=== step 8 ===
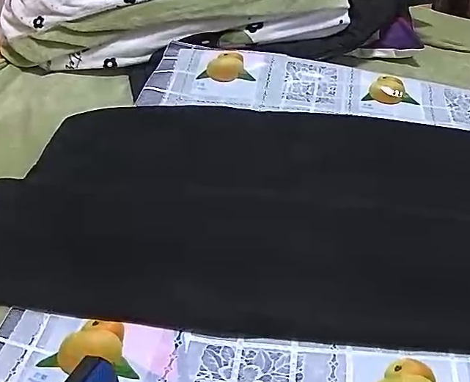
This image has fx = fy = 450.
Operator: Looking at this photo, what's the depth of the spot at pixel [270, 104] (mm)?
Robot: 630
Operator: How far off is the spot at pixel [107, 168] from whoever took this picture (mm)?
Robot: 500
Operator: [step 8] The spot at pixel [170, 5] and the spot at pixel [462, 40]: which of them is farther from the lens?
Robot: spot at pixel [462, 40]
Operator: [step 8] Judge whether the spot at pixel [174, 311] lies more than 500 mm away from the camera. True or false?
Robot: false
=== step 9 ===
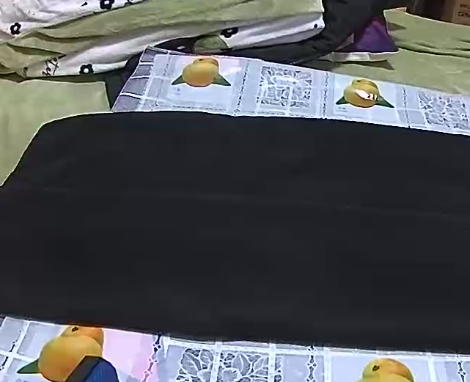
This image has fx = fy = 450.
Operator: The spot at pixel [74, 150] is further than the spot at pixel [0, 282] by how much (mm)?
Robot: 161
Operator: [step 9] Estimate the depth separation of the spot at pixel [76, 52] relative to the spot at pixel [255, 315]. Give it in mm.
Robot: 380
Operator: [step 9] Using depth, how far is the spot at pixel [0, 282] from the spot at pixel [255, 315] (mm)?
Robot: 235
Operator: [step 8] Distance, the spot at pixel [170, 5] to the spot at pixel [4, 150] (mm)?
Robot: 341
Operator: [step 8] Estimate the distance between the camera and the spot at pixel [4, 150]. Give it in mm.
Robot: 575
